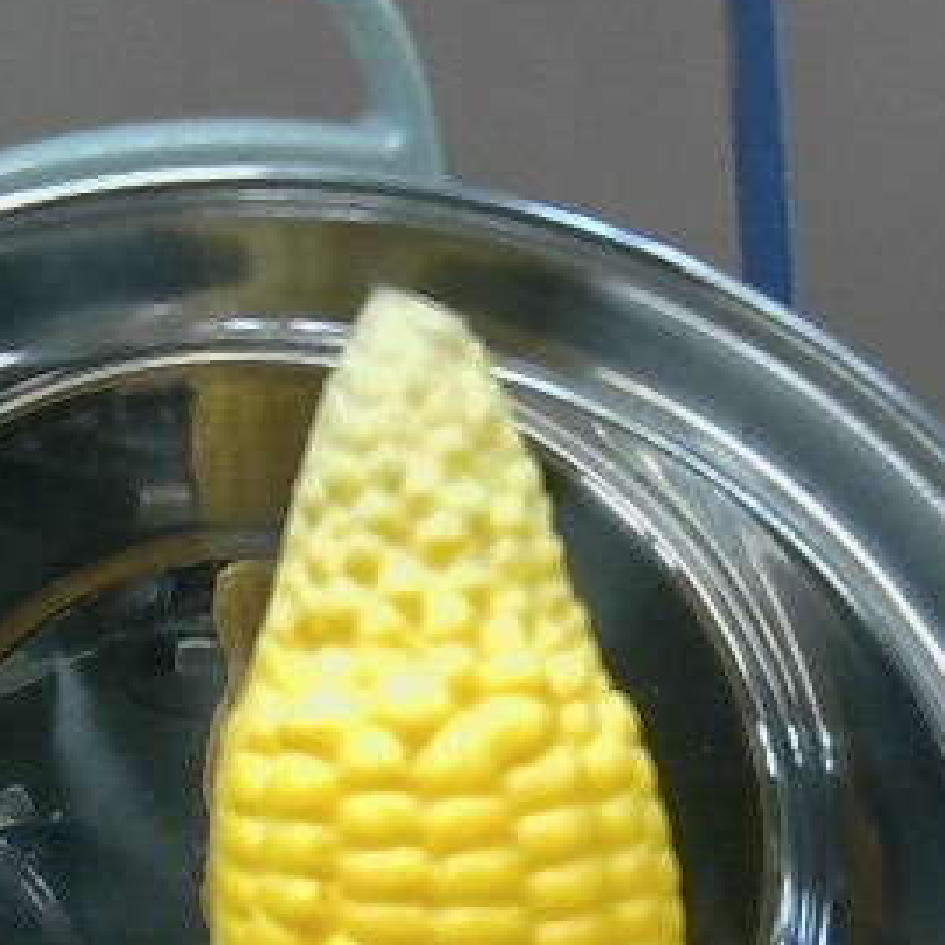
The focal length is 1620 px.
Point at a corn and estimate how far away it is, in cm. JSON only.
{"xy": [442, 876], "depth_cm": 12.6}
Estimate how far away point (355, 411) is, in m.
0.128
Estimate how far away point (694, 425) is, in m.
0.196
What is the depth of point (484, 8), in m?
0.300
